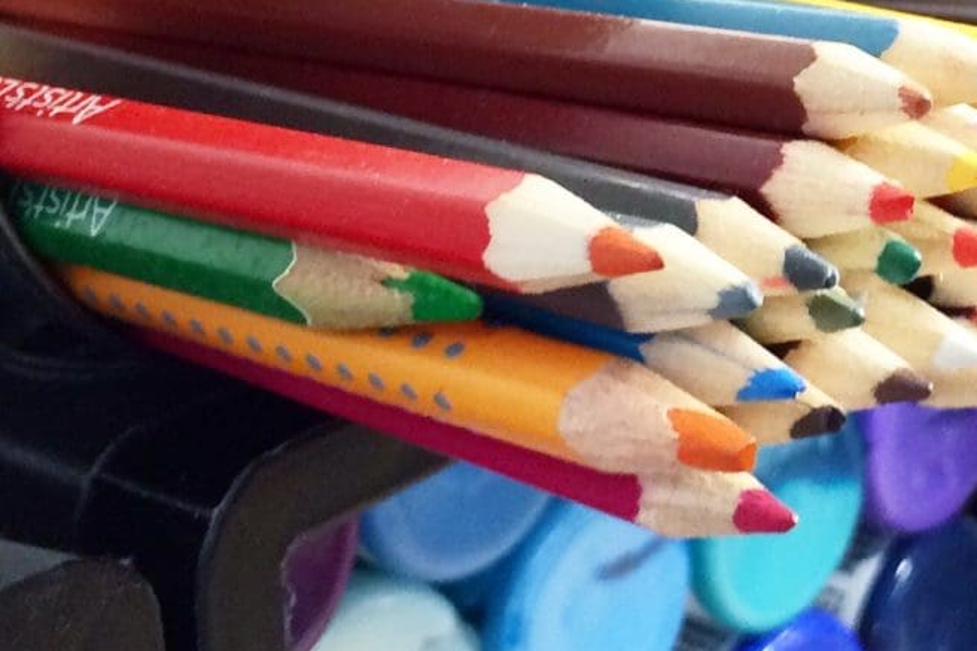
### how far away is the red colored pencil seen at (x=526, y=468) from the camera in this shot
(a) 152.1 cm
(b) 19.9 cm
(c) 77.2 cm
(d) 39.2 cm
b

